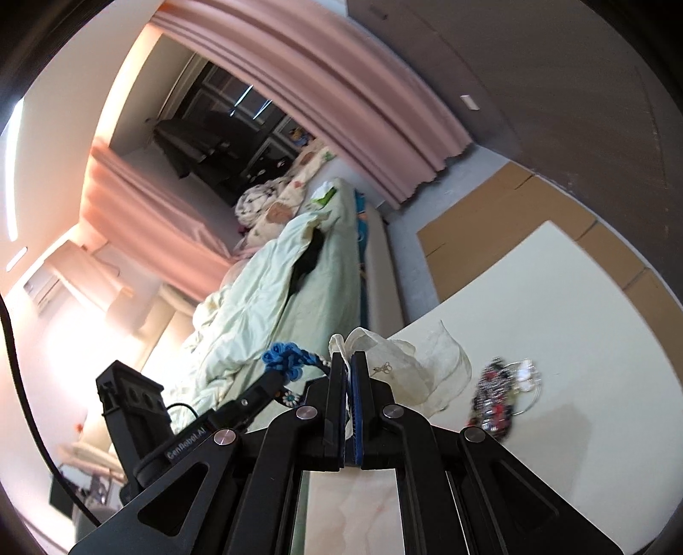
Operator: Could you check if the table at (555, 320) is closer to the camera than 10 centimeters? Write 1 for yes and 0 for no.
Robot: 0
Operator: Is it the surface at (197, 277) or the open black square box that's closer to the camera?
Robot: not visible
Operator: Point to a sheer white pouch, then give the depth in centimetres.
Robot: (410, 372), 16 centimeters
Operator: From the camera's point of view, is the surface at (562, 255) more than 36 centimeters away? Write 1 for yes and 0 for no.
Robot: 0
